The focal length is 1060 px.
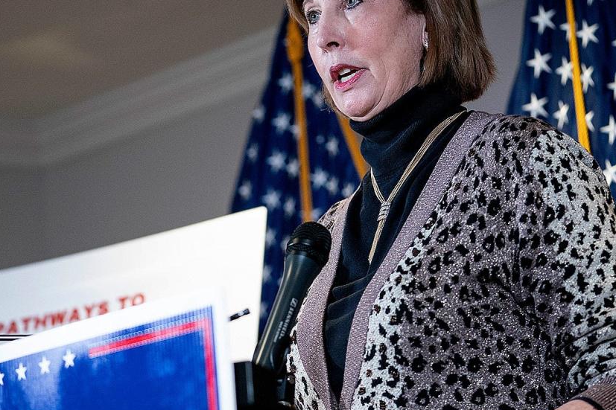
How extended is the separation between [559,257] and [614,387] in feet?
0.58

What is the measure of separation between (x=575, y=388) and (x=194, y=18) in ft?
12.2

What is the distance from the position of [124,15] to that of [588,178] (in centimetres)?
357

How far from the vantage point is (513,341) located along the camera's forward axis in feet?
4.17

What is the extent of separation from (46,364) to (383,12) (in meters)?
0.81

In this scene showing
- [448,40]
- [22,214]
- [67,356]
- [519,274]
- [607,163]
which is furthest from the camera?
[22,214]

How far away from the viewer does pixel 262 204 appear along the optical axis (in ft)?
13.6

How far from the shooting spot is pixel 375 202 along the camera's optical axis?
154 cm

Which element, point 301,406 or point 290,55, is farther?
point 290,55

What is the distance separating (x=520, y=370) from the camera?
4.14ft

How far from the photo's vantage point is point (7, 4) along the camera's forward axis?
14.3 ft

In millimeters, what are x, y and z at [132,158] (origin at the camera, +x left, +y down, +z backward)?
(928, -244, -5597)

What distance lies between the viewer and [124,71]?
5.19m

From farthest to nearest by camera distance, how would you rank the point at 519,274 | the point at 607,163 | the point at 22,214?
1. the point at 22,214
2. the point at 607,163
3. the point at 519,274

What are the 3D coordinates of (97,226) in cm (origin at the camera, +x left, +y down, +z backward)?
(113, 12, -569)

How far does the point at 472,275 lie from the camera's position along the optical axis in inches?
50.7

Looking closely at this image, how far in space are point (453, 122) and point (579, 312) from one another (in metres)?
0.41

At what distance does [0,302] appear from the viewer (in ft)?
13.2

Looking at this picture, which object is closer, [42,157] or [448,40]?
[448,40]

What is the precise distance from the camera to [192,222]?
5260 mm

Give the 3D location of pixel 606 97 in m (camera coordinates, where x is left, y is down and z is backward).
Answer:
(-0.95, -0.34, -3.38)

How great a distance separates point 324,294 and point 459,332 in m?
0.24

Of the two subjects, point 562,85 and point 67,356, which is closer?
point 67,356
